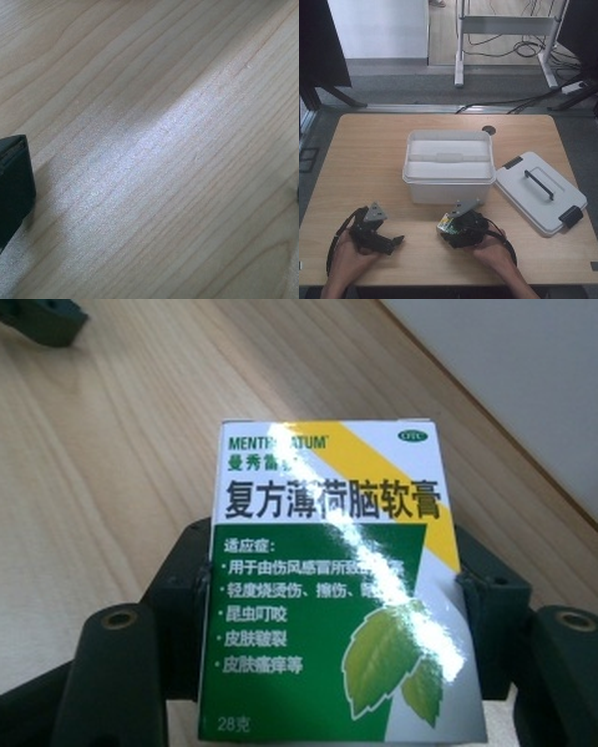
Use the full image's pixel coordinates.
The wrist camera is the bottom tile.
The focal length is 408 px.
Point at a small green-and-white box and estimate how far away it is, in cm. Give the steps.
Position in the image: (337, 579)
Edge pixels: (210, 581), (455, 581)
Span in pixels = 455 − 210 = 245 px
Real span ≈ 4.2 cm
Depth = focal length × real span ÷ span in pixels = 408 × 4.2 ÷ 245 = 7.0 cm
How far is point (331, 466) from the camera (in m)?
0.079
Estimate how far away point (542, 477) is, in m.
0.132
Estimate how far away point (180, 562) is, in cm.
7.6
